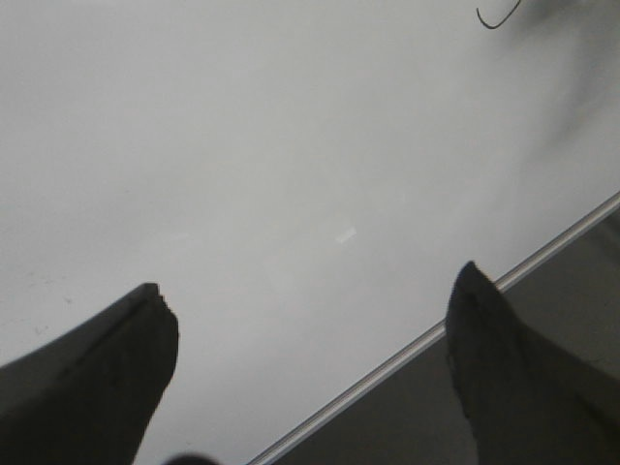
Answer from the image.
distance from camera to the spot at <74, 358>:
7.7 cm
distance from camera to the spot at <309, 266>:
36.7 cm
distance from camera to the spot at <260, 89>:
30.5 cm
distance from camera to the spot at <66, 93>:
26.6 cm
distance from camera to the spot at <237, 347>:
36.9 cm
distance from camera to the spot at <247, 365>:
37.9 cm
